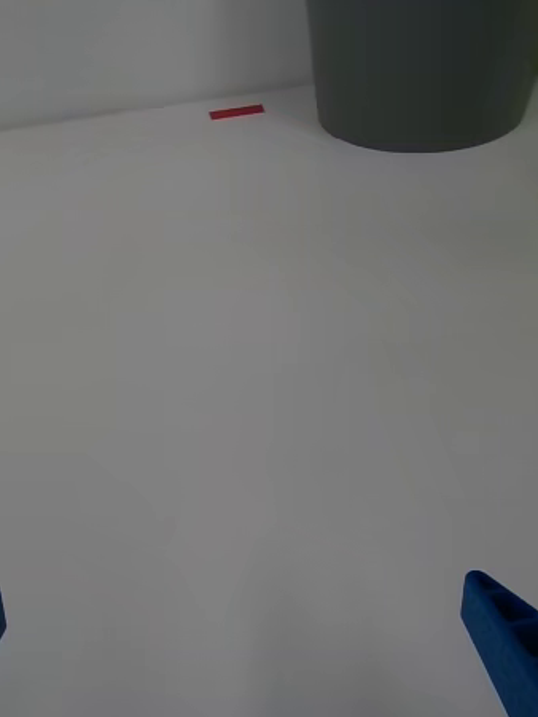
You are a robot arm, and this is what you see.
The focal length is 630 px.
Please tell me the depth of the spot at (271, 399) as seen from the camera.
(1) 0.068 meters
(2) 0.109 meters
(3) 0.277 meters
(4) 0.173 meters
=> 3
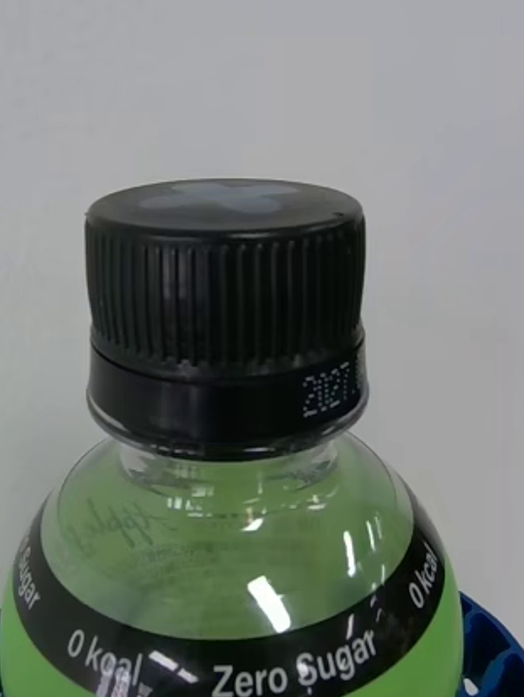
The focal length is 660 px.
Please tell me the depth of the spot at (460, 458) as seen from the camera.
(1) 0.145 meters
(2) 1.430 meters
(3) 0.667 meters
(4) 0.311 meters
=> 4
